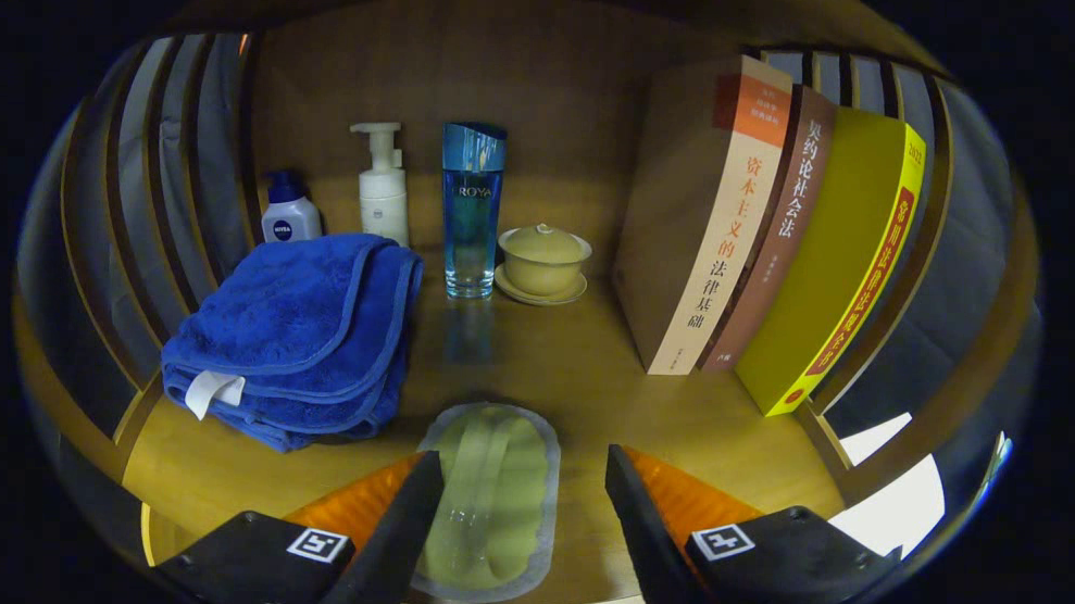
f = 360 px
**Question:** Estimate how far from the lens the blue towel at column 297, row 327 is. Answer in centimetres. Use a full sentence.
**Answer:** The range from the camera to the blue towel at column 297, row 327 is 17.6 centimetres.

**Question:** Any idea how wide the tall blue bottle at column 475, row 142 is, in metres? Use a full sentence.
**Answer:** A grasp on the tall blue bottle at column 475, row 142 requires a jaw opening of about 0.047 metres.

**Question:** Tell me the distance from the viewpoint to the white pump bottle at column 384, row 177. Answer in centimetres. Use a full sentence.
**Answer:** Along the camera's viewing axis, the white pump bottle at column 384, row 177 is 27.9 centimetres out.

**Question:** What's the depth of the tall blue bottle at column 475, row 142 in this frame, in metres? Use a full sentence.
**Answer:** In camera coordinates, the tall blue bottle at column 475, row 142 has a depth of 0.245 metres.

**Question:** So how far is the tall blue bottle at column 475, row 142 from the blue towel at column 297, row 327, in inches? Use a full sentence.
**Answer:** From the tall blue bottle at column 475, row 142 to the blue towel at column 297, row 327 it is 7.9 inches.

